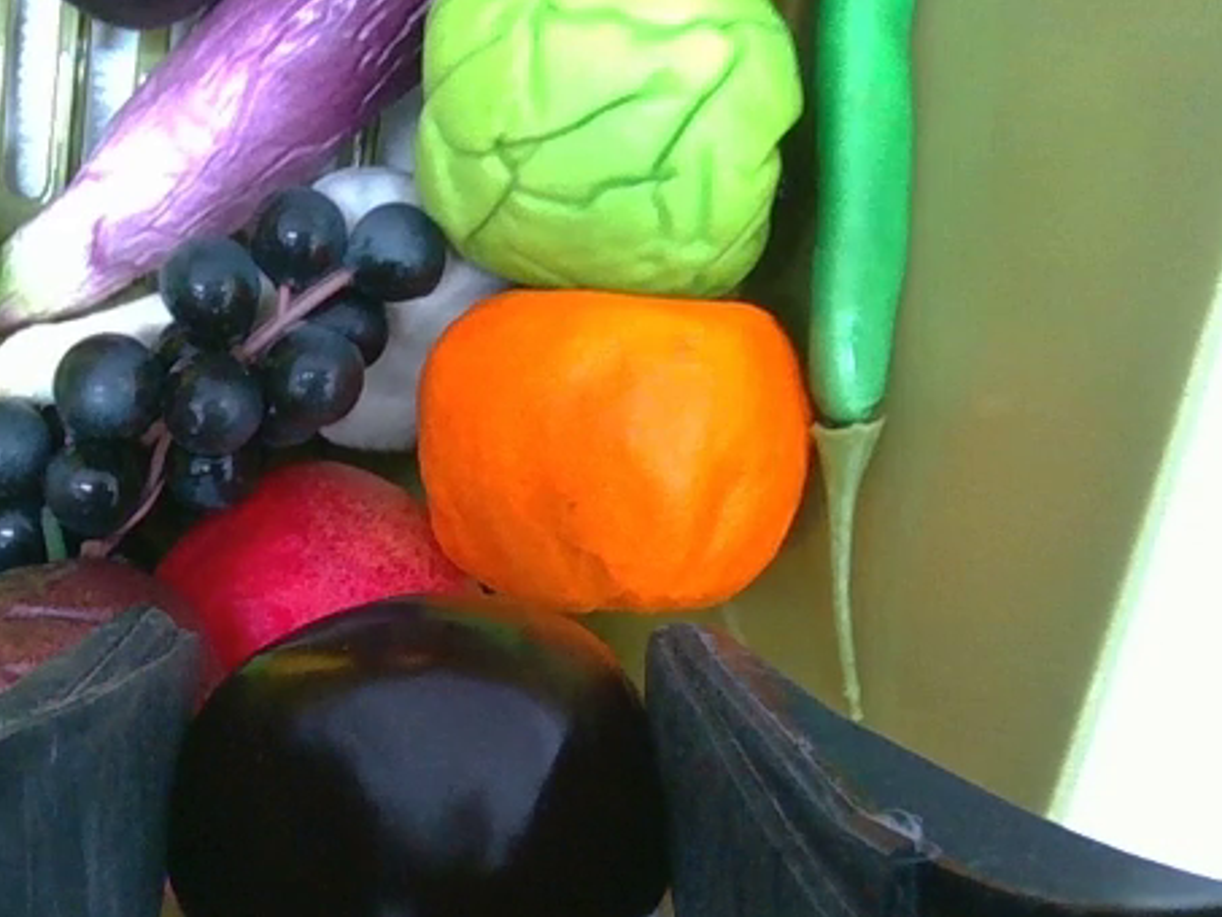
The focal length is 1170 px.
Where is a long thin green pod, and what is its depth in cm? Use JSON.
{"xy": [861, 144], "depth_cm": 19.4}
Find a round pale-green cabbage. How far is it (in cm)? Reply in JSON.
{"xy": [613, 103], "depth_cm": 18.3}
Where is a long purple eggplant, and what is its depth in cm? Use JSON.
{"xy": [306, 36], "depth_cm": 21.1}
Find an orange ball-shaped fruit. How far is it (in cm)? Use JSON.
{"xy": [613, 446], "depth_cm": 18.5}
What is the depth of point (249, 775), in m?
0.12
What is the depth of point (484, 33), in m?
0.19
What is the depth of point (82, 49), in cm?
24.1
